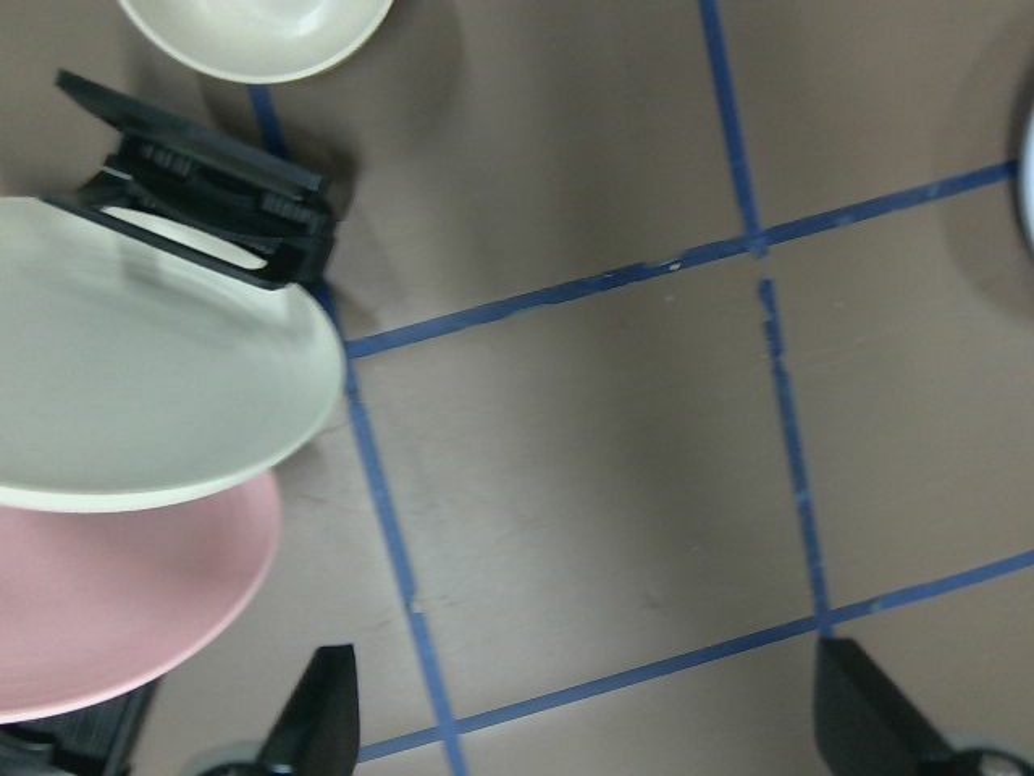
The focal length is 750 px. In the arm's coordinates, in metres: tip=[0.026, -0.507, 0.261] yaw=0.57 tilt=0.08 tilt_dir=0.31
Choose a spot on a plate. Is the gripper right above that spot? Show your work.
Plate: at (117, 597)
Going straight down, the gripper lands at: (508, 427)
Error right in the picture ~ -0.174 m
Error up in the picture ~ -0.048 m
Picture right, in the arm's axes = (cos(yaw), sin(yaw)) = (cos(0.57), sin(0.57)) = (0.842, 0.540)
Picture up, in the arm's axes = (-sin(yaw), cos(yaw)) = (-0.540, 0.842)
Move = error right * picture right + error up * picture up = -0.174 * (0.842, 0.540) + (-0.048) * (-0.540, 0.842) = (-0.121, -0.134) m
New position = tip + move = (0.026, -0.507) + (-0.121, -0.134) = (-0.095, -0.641) m
Distance to move = sqrt((-0.121)**2 + (-0.134)**2) = 0.181 m
Lined up (within 0.02 m)? 0.181 >= 0.02, so no
